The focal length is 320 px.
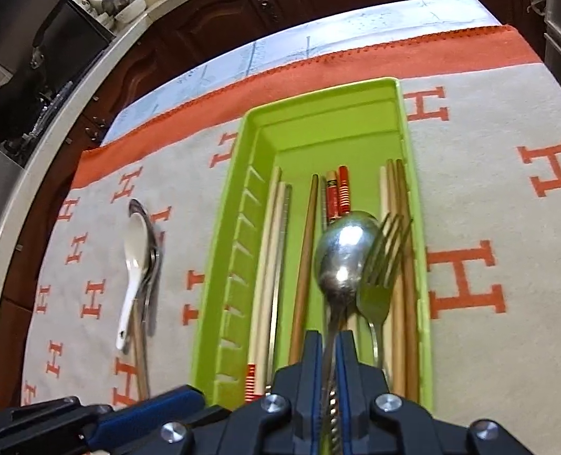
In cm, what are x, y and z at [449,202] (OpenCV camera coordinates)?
(10.2, -1.7, 17.6)

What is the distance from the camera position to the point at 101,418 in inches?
4.31

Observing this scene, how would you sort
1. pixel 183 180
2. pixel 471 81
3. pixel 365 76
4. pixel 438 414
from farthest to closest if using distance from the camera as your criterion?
pixel 183 180, pixel 365 76, pixel 471 81, pixel 438 414

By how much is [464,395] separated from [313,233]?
0.13 meters

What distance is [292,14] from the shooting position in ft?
2.34

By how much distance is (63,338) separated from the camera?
0.30 metres

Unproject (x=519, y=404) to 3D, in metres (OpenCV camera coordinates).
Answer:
(0.114, 0.085, 0.105)

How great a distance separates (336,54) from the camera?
30.8 centimetres

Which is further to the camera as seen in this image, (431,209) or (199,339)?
(431,209)

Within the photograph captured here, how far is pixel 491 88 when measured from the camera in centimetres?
20.1

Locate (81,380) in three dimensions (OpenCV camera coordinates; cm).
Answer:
(-21.0, 14.6, 25.4)

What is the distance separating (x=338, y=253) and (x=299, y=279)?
0.105ft

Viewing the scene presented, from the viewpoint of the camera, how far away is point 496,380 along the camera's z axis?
0.12m

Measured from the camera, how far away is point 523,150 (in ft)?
0.55

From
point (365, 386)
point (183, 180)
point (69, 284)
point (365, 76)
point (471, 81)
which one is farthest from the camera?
point (69, 284)

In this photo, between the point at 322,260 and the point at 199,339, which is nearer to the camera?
the point at 199,339

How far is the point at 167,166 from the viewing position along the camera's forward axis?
0.34m

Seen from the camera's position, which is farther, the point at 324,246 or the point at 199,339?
the point at 324,246

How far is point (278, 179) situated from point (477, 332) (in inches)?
6.68

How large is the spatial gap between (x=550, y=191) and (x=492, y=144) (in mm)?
53

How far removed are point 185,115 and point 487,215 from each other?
35.5cm

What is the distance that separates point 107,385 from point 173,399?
0.16 metres

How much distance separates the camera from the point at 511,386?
0.11m
